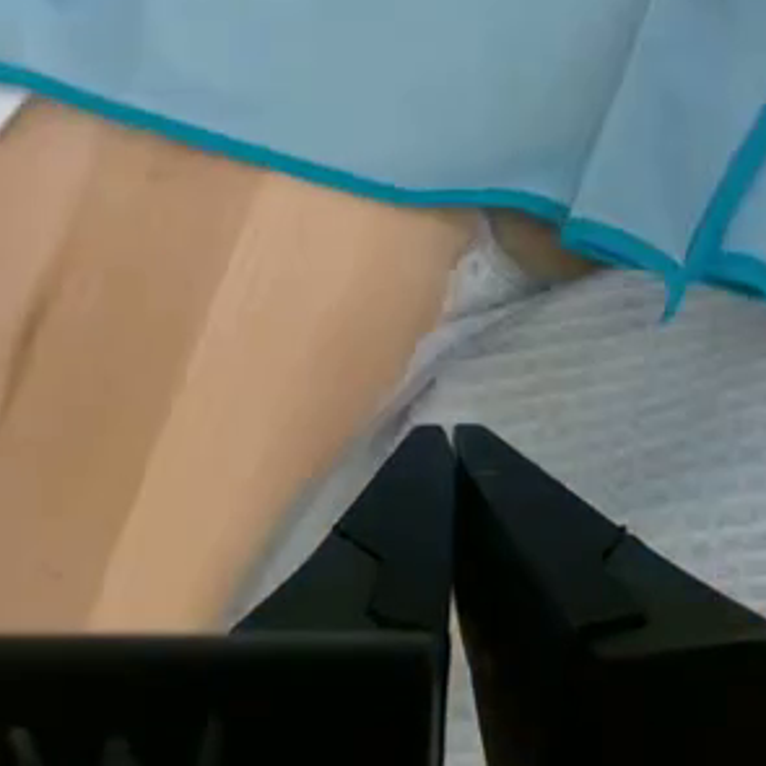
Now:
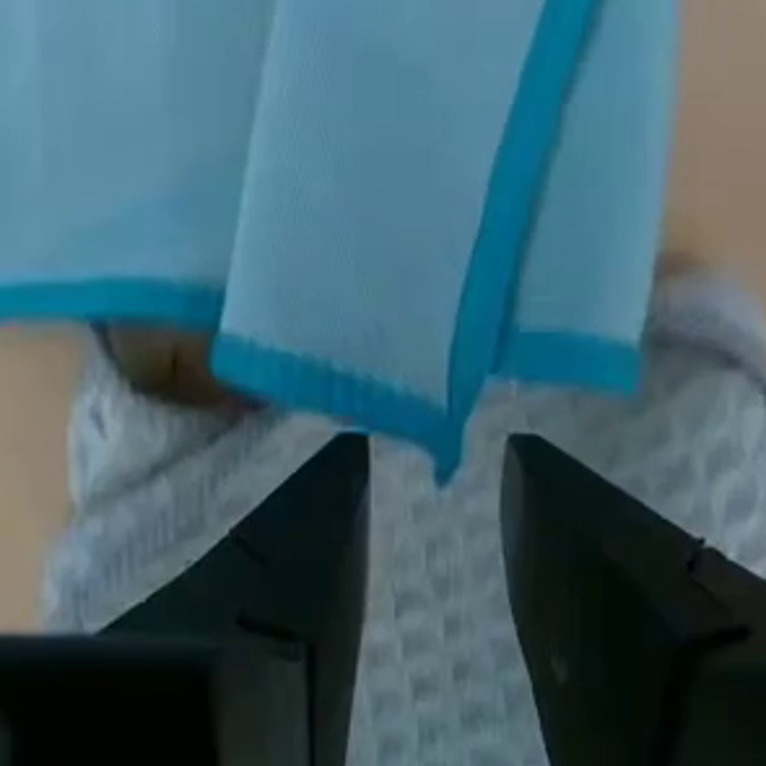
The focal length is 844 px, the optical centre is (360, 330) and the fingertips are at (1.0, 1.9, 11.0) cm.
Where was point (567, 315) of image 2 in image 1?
[750, 247]
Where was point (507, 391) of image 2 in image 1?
[703, 292]
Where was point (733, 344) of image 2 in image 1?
out of view
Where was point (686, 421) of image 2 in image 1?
out of view
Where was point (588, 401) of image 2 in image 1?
[747, 307]
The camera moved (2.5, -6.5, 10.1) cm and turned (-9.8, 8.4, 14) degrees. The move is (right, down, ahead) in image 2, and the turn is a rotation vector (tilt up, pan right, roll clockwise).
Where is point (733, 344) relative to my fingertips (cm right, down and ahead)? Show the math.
Same point in image 1: out of view, so can't triangulate
Estimated depth ≈ 12.8 cm
Right of the camera = (x - centre x) · depth / focal length = (733 - 360) · 12.8 / 844 = 5.7 cm
Down from the camera = (y - centre y) · depth / focal length = (344 - 330) · 12.8 / 844 = 0.2 cm
From the fingertips = (right, down, depth) - fingertips = (5.7, 0.2, 12.8) - (1.0, 1.9, 11.0) = (4.7, -1.7, 1.8) cm
Between the fingers? no
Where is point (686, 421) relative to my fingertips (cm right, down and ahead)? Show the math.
Same point in image 1: out of view, so can't triangulate
Estimated depth ≈ 12.5 cm
Right of the camera = (x - centre x) · depth / focal length = (686 - 360) · 12.5 / 844 = 4.8 cm
Down from the camera = (y - centre y) · depth / focal length = (421 - 330) · 12.5 / 844 = 1.3 cm
From the fingertips = (right, down, depth) - fingertips = (4.8, 1.3, 12.5) - (1.0, 1.9, 11.0) = (3.8, -0.6, 1.5) cm
Between the fingers? no
